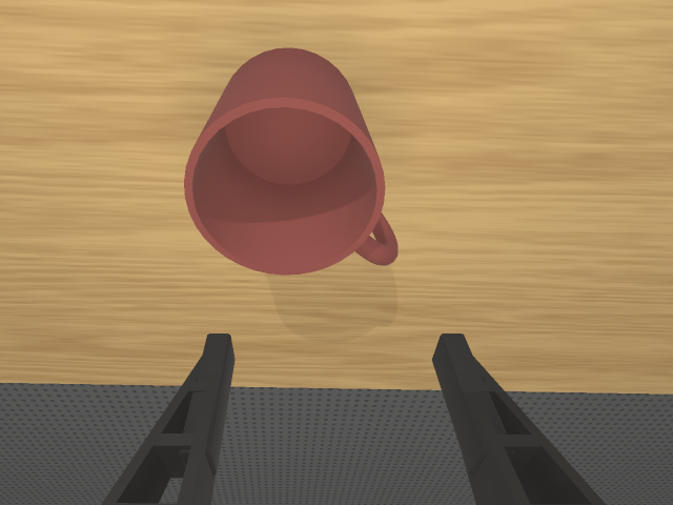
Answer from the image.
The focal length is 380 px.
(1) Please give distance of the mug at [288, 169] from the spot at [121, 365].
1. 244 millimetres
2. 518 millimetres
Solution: 1. 244 millimetres
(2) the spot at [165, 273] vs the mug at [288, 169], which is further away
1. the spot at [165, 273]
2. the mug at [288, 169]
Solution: 1. the spot at [165, 273]
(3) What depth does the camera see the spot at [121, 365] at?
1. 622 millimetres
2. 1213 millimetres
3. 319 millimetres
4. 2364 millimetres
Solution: 3. 319 millimetres
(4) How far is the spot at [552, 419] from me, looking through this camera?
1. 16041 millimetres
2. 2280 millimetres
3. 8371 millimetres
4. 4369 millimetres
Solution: 2. 2280 millimetres
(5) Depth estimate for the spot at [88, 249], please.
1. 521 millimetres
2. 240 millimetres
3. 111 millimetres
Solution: 2. 240 millimetres
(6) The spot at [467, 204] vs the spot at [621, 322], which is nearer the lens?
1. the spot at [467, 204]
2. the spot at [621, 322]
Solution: 1. the spot at [467, 204]
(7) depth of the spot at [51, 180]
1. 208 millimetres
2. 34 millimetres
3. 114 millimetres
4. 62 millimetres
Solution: 1. 208 millimetres
